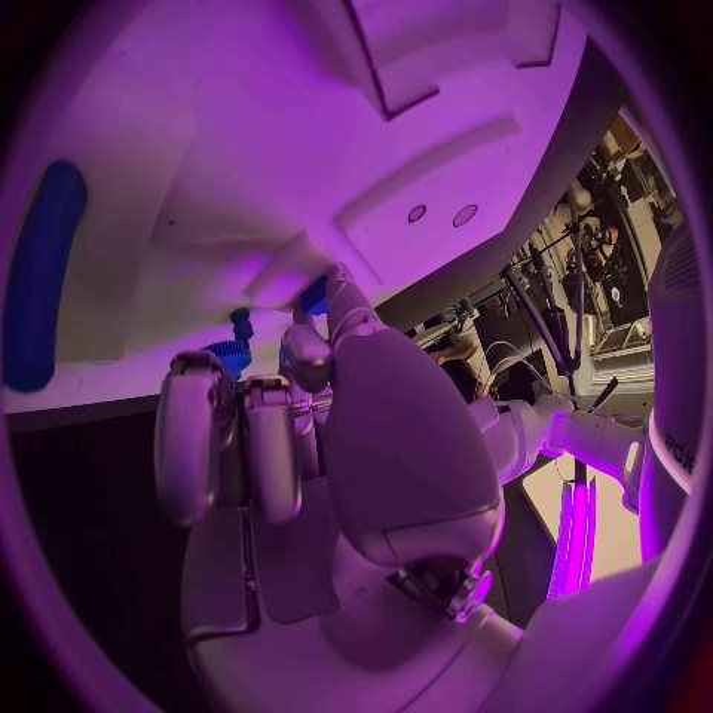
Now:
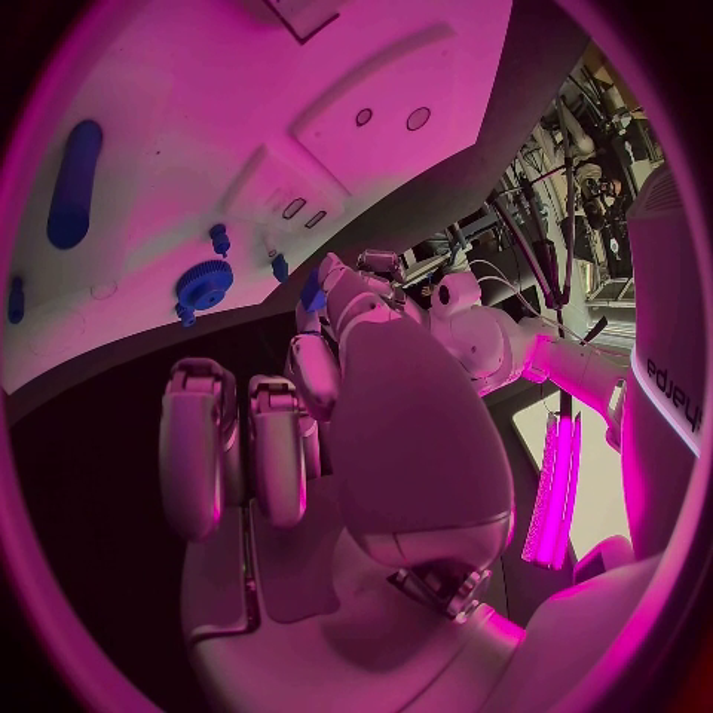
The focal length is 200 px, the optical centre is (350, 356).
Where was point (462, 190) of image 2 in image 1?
[481, 270]
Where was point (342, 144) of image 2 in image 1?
[388, 239]
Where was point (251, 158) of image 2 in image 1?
[288, 244]
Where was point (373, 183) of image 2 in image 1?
[407, 274]
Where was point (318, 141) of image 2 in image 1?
[365, 235]
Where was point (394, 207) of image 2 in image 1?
[418, 290]
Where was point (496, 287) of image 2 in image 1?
[503, 353]
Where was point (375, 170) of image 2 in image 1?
[411, 262]
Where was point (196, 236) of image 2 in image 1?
[215, 319]
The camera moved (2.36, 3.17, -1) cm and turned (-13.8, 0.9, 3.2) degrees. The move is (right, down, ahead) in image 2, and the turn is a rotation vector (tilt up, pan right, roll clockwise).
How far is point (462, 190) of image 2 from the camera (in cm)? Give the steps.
Match in image 1: (481, 270)
Lens distortion: too large to triangulate
Depth by eye: about 29.7 cm
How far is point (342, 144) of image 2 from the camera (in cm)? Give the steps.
Match in image 1: (388, 239)
Lens distortion: too large to triangulate
Depth by eye: about 10.9 cm
